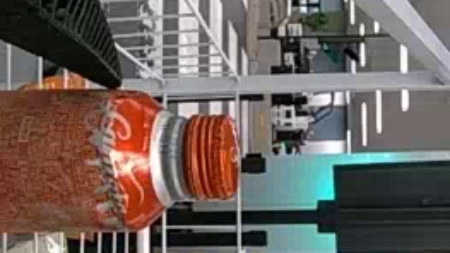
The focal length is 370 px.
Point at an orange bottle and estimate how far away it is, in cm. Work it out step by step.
Position in the image: (65, 158)
Edges: (99, 89), (99, 229)
Size in pixels = 229 - 89 = 140 px
Physical size ≈ 5.8 cm
Distance from the camera = focal length × physical size / size in pixels = 370 × 5.8 / 140 = 15.3 cm
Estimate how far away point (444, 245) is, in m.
1.29
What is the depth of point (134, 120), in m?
0.15
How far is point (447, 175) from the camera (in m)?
1.25
